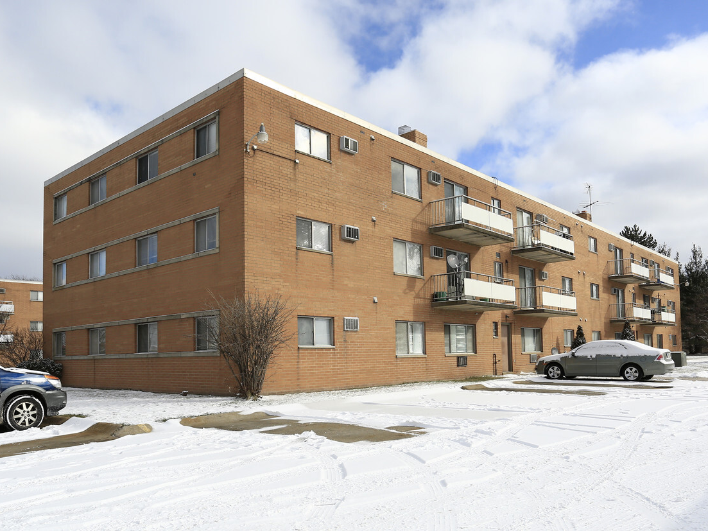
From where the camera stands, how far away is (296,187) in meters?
18.5

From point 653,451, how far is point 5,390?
34.9 feet

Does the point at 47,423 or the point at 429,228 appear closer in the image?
the point at 47,423

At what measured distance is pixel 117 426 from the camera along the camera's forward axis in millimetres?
11002

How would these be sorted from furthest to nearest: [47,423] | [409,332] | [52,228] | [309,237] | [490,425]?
1. [52,228]
2. [409,332]
3. [309,237]
4. [47,423]
5. [490,425]

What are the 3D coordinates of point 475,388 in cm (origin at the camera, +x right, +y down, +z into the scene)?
(389, 392, 1934)

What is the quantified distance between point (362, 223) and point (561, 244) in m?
14.2

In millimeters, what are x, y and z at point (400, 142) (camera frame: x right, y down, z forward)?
(1777, -4638, 22929)

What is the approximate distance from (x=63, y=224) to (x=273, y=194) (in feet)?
42.9

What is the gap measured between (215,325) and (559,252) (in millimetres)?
19107

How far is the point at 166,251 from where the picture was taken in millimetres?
19923

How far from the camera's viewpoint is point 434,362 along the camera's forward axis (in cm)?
2328

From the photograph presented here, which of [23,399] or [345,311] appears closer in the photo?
[23,399]

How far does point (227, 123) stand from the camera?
58.7 feet

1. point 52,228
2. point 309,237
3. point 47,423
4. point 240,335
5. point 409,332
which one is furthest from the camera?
point 52,228

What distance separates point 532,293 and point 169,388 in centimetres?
1879

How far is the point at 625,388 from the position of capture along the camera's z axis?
1836 centimetres

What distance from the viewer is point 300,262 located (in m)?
18.3

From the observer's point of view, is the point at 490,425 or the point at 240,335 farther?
the point at 240,335

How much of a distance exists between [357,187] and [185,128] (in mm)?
5880

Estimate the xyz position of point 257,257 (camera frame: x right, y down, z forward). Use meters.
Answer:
(-2.69, -0.22, 17.06)

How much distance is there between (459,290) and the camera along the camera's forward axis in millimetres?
23133

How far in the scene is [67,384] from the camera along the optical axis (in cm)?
2452
